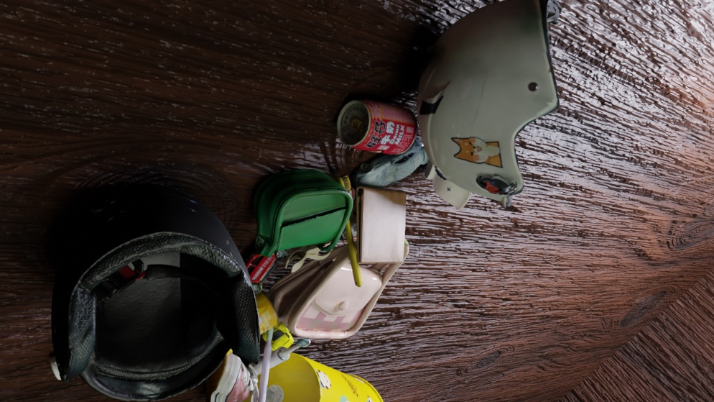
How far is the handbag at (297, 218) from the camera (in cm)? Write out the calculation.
Opposite edges: (254, 208), (352, 208)
Physical size ≈ 13.8 cm
Size in pixels = 352 - 254 = 98 px
Focal length ≈ 660 px
Depth = focal length × physical size / size in pixels = 660 × 13.8 / 98 = 92.9 cm
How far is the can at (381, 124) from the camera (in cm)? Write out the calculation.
Opposite edges: (337, 120), (416, 134)
Physical size ≈ 10.8 cm
Size in pixels = √((416 - 337)² + (134 - 120)²) = 80 px
Depth = focal length × physical size / size in pixels = 660 × 10.8 / 80 = 89.1 cm
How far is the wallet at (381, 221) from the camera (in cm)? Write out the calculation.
Opposite edges: (381, 189), (381, 263)
Physical size ≈ 11.2 cm
Size in pixels = 263 - 189 = 74 px
Depth = focal length × physical size / size in pixels = 660 × 11.2 / 74 = 99.9 cm
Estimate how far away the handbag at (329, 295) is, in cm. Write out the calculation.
Opposite edges: (270, 297), (401, 263)
Physical size ≈ 22.7 cm
Size in pixels = √((401 - 270)² + (297 - 263)²) = 135 px
Depth = focal length × physical size / size in pixels = 660 × 22.7 / 135 = 111.0 cm
